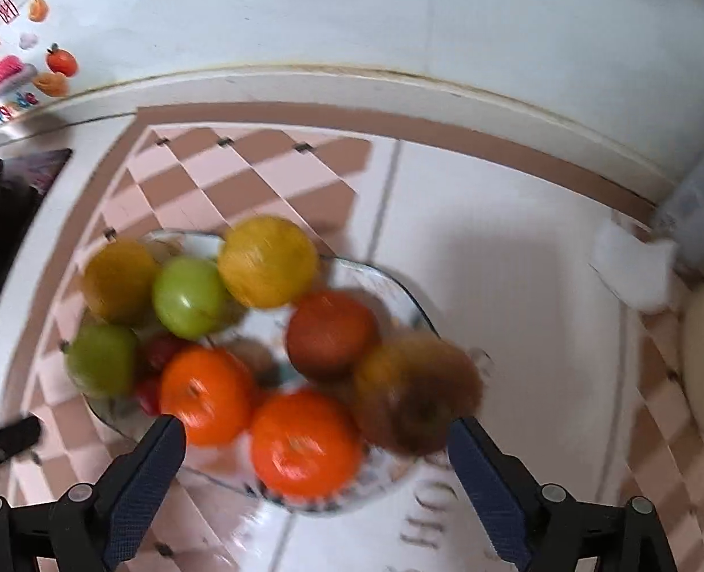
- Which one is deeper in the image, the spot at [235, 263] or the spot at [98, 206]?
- the spot at [98, 206]
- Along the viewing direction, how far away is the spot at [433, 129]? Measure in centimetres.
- approximately 31.2 cm
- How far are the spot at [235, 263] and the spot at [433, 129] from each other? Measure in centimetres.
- approximately 23.5 cm
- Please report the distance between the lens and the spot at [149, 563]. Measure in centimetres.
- approximately 17.7 cm
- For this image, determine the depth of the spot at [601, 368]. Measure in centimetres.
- approximately 22.5 cm
